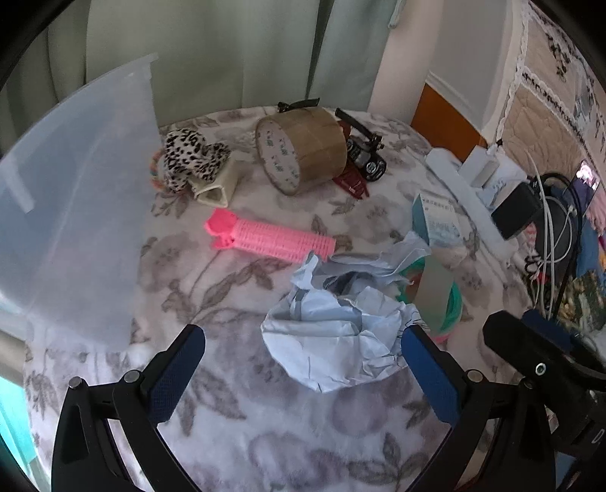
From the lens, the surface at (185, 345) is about 0.082 metres away.
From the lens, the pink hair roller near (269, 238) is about 0.170 metres away.
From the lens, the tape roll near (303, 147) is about 0.168 metres away.
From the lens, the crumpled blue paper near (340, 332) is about 0.113 metres away.
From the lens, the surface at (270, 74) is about 0.273 metres away.
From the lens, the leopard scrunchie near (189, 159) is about 0.165 metres away.
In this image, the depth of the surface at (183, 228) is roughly 0.190 metres.
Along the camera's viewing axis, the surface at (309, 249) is 0.169 metres out.
